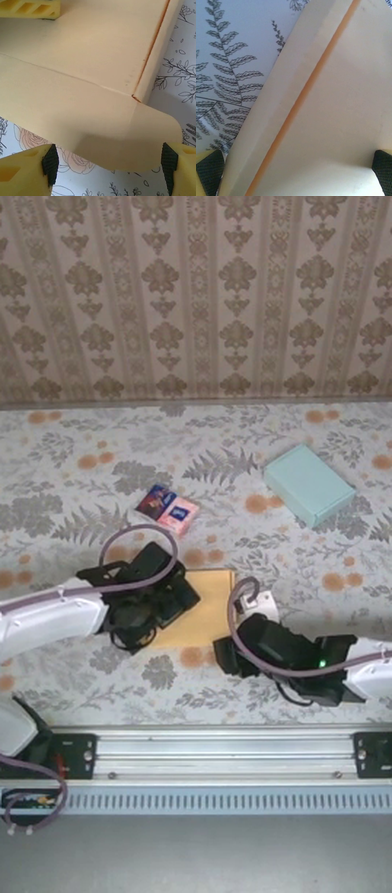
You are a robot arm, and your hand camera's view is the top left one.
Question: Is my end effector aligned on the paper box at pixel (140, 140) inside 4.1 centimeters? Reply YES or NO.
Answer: YES.

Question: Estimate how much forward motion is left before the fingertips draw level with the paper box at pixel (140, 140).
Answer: About 11 millimeters along the axis.

